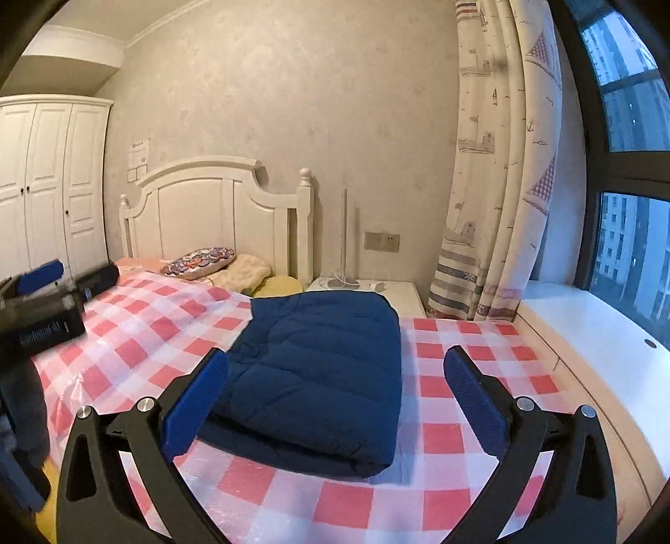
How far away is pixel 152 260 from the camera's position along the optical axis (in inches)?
54.97

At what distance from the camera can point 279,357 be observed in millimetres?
284

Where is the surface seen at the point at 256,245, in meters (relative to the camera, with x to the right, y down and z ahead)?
(-0.432, -0.173, 1.333)

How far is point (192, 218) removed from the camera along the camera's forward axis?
134.1cm

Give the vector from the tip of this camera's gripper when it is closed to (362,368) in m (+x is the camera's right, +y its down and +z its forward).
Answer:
(0.028, 0.069, 0.158)

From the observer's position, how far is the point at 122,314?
44.2 cm

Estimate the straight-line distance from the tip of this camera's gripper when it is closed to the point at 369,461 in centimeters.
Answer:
16.2

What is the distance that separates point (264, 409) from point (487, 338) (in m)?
0.51

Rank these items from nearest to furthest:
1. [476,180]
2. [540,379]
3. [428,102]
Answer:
[540,379] → [476,180] → [428,102]

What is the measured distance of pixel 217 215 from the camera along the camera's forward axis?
1314mm

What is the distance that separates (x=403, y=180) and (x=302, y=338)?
1.07 m

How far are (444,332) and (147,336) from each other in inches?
25.73

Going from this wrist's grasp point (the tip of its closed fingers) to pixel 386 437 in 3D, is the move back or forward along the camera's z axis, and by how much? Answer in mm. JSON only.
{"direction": "forward", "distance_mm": 88}

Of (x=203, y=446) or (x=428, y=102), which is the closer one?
(x=203, y=446)

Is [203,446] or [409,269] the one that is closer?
[203,446]

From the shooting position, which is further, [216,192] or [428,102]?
[216,192]

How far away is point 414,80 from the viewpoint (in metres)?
0.98

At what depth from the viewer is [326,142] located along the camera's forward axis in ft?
3.81

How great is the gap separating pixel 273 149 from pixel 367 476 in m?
1.38

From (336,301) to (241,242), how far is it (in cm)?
106.6

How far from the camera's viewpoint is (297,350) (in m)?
0.30

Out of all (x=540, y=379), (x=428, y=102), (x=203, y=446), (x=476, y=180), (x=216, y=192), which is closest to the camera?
(x=203, y=446)

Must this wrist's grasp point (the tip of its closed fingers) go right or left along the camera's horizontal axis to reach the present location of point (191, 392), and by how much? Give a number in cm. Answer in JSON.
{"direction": "left", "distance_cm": 5.1}

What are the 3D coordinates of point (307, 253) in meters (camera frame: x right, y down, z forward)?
(-0.144, -0.121, 1.286)

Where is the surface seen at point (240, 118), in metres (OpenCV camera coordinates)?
(-0.540, -0.889, 1.174)

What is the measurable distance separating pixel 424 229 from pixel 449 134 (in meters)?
0.51

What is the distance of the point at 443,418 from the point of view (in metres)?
0.31
